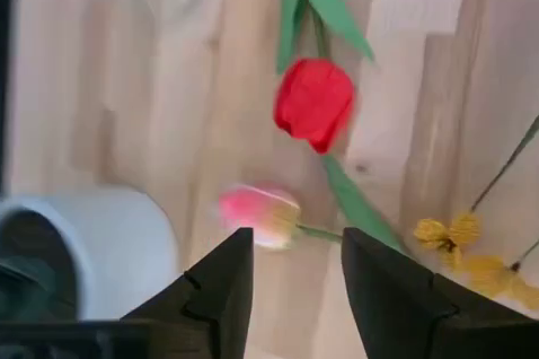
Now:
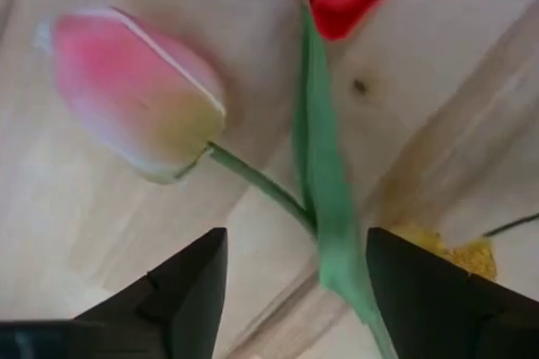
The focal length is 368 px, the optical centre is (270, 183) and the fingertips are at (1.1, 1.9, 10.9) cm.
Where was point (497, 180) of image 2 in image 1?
[466, 183]
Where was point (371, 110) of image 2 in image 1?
[373, 176]
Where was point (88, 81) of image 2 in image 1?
[236, 218]
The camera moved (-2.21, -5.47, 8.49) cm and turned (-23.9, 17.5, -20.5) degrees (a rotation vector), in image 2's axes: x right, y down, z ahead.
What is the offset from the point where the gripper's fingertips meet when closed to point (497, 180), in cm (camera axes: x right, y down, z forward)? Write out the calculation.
In image 1: (466, 183)
Lens distortion: small
With the camera's turn undone = (466, 183) rotated by (23.9, -17.5, 20.5) degrees = (361, 80)
Parallax in x = 361 - 497 = -136 px
Pixels from centre = 361 - 270 = 91 px
Depth = (focal length * move right - pixels from centre * move ahead) / parallax = (368 * (-2.21) - 91 * 8.49) / (-136) = (-813.28 - 772.59) / (-136) = -1585.87 / (-136) = 11.7 cm
Right of the camera = (x - centre x) * depth / focal length = (497 - 270) * 11.7 / 368 = 7.2 cm
Down from the camera = (y - centre y) * depth / focal length = (180 - 183) * 11.7 / 368 = -0.1 cm
From the fingertips = (right, down, depth) - fingertips = (7.2, -0.1, 11.7) - (1.1, 1.9, 10.9) = (6.1, -2.0, 0.8) cm
Between the fingers? no
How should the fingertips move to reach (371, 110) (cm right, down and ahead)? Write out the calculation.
In image 1: (373, 176)
Lens distortion: small
With the camera's turn undone = (373, 176) rotated by (23.9, -17.5, 20.5) degrees = (287, 37)
Parallax in x = 287 - 371 = -84 px
Pixels from centre = 287 - 270 = 17 px
Depth = (focal length * move right - pixels from centre * move ahead) / parallax = (368 * (-2.21) - 17 * 8.49) / (-84) = (-813.28 - 144.33) / (-84) = -957.61 / (-84) = 11.4 cm
Right of the camera = (x - centre x) * depth / focal length = (371 - 270) * 11.4 / 368 = 3.1 cm
Down from the camera = (y - centre y) * depth / focal length = (110 - 183) * 11.4 / 368 = -2.3 cm
From the fingertips = (right, down, depth) - fingertips = (3.1, -2.3, 11.4) - (1.1, 1.9, 10.9) = (2.0, -4.2, 0.5) cm
Between the fingers? no
